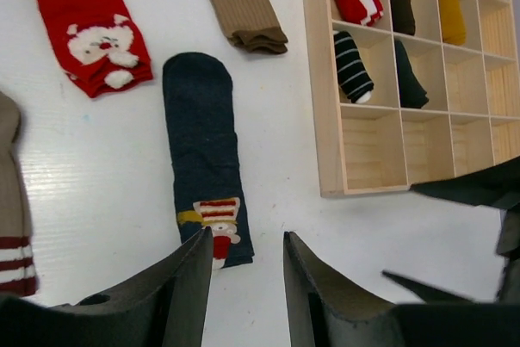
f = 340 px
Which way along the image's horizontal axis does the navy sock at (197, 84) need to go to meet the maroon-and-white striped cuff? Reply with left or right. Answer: left
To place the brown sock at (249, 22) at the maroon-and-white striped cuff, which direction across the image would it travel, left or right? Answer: left
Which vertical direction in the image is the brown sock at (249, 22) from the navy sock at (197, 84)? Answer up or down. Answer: up
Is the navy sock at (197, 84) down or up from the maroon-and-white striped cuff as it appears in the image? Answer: up
